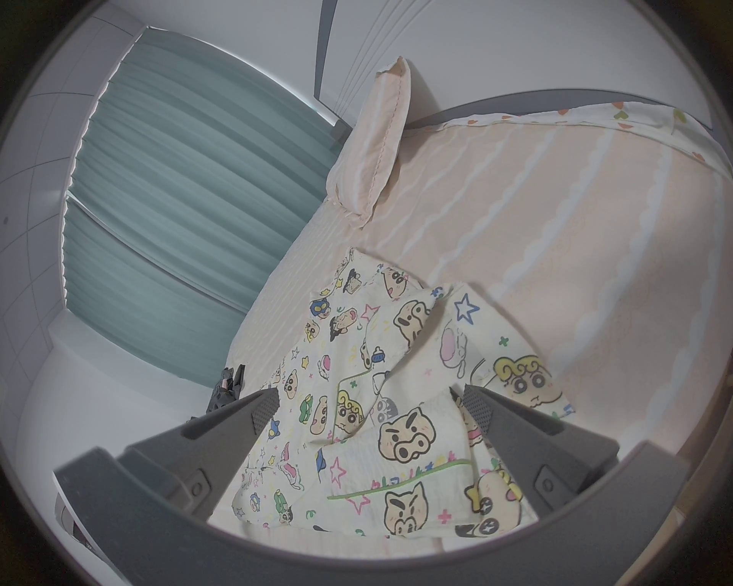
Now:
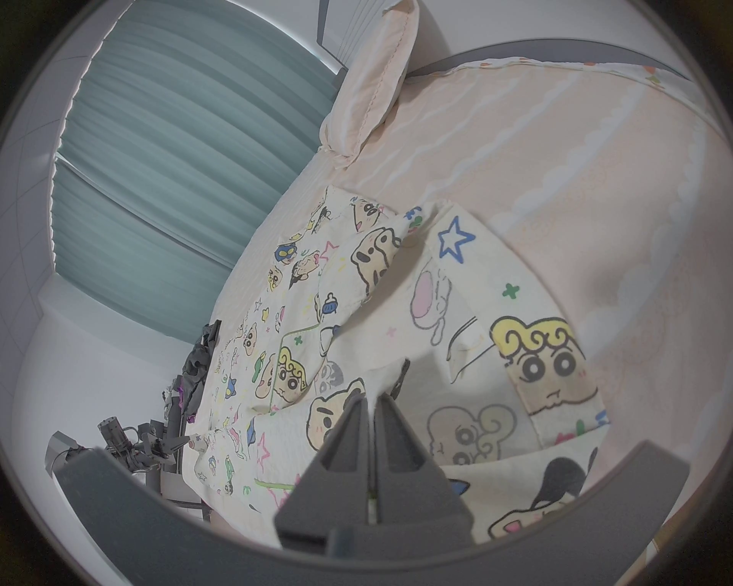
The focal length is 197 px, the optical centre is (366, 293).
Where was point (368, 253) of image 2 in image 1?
[407, 319]
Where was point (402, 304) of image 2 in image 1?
[433, 351]
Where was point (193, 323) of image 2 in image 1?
[206, 365]
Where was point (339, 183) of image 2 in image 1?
[359, 244]
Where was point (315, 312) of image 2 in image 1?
[362, 360]
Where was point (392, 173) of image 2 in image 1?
[408, 240]
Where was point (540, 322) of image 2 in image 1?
[521, 359]
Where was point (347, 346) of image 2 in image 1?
[396, 385]
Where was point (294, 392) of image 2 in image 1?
[353, 425]
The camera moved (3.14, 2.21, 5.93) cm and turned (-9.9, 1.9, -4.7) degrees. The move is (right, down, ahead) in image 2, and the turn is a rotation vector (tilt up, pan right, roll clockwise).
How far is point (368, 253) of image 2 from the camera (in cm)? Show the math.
In image 1: (407, 319)
Lens distortion: small
Without the rotation = (407, 319) rotated by (9.9, -1.9, 4.7) degrees = (399, 288)
Disparity in y = 288 − 253 = 35 px
Pixels from centre = 288 − 293 = -5 px
Depth = (focal length × move down − pixels from centre × move ahead) / disparity = (197 × 2.21 − (-5) × 5.93) / 35 = (435.37 − (-29.65)) / 35 = 465.02 / 35 = 13.3 cm
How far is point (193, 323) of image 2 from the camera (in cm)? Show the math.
In image 1: (206, 365)
Lens distortion: too large to triangulate
Depth ≈ 185.0 cm
